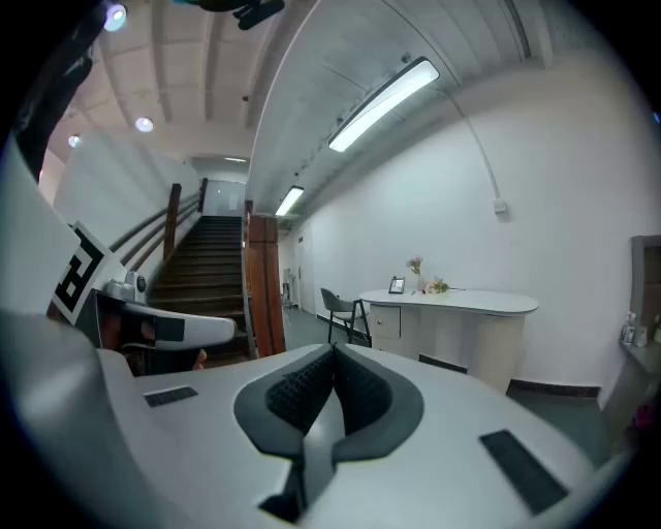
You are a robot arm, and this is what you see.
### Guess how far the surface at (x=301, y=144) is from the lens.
approximately 1.78 metres

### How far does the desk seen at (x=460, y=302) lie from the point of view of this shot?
approximately 0.73 metres

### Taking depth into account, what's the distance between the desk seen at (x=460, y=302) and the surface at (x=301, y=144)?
approximately 2.41 metres

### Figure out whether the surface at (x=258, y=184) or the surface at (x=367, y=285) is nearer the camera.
the surface at (x=367, y=285)

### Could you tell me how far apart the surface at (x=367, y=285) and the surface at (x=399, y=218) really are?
approximately 0.93 metres

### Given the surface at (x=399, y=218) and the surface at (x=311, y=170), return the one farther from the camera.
the surface at (x=311, y=170)

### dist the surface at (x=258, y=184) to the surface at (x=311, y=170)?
approximately 0.93 metres

